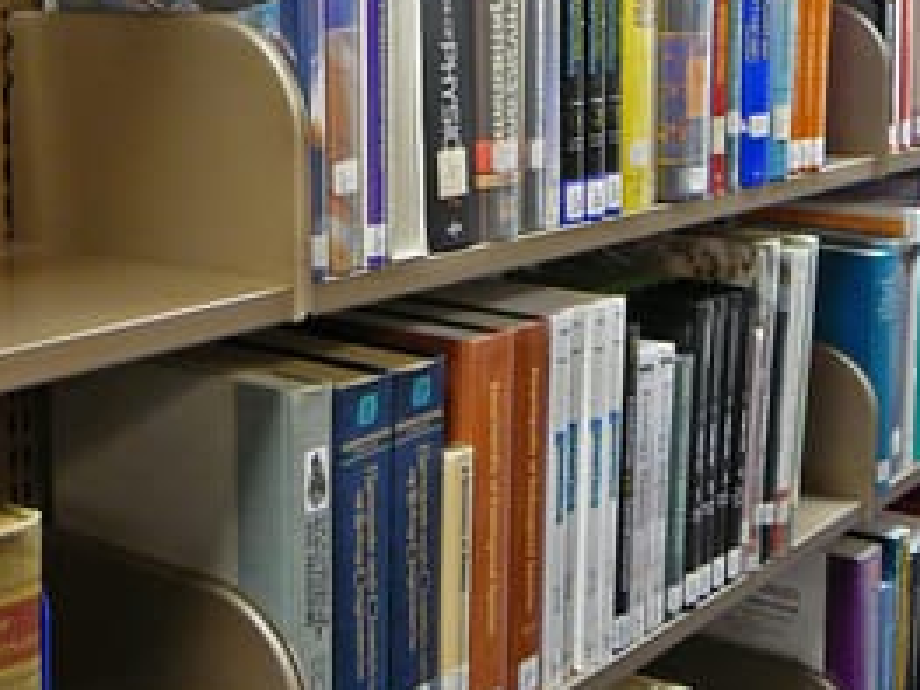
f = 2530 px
The real width of the bookend at column 159, row 145 is roughly 18 cm.
Looking through the camera, the white book at column 404, row 36 is about 140 cm away.
